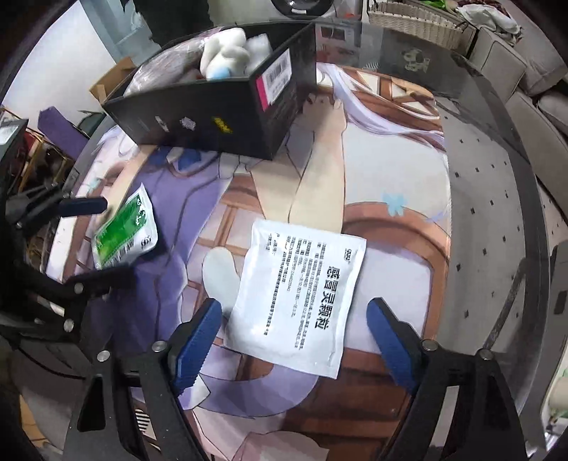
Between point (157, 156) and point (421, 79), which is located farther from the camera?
point (421, 79)

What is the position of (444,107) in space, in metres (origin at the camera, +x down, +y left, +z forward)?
(-0.684, -0.747, 0.716)

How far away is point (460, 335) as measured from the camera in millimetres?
492

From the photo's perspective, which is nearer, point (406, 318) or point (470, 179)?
point (406, 318)

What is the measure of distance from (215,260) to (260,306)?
0.045 meters

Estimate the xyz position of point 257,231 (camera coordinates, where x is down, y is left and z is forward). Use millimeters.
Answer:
(-9, 24, 144)

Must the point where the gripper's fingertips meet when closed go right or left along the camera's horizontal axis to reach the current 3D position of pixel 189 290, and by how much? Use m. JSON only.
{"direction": "left", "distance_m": 0.075}

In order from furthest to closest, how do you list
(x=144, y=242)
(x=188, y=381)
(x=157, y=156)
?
(x=157, y=156) → (x=144, y=242) → (x=188, y=381)

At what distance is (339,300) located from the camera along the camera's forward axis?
12.9cm

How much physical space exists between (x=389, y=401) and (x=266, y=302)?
0.361 feet

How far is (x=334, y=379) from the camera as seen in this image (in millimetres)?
117

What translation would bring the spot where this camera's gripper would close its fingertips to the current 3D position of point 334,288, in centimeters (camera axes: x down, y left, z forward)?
(-1.0, -2.4, 0.2)

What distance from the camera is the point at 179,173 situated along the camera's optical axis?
0.167 meters

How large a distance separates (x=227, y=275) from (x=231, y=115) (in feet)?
0.358

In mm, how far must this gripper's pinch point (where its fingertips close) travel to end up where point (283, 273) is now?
21

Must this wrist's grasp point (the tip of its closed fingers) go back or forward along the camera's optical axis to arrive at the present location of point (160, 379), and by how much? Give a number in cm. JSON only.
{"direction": "back", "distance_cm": 7.8}

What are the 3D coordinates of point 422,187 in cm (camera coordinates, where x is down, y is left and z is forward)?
(-4.6, -10.1, 14.5)

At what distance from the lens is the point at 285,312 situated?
0.422 feet

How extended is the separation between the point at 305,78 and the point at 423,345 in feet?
0.702

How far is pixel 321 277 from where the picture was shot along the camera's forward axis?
13.3 cm

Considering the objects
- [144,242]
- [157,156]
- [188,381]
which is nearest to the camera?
[188,381]

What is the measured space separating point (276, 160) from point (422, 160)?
12.3 cm

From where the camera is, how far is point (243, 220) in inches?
5.86

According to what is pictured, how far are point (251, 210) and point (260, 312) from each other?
7.0cm

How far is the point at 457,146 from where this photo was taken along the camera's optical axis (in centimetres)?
65.3

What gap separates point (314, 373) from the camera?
4.68 inches

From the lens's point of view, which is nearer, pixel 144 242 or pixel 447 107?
pixel 144 242
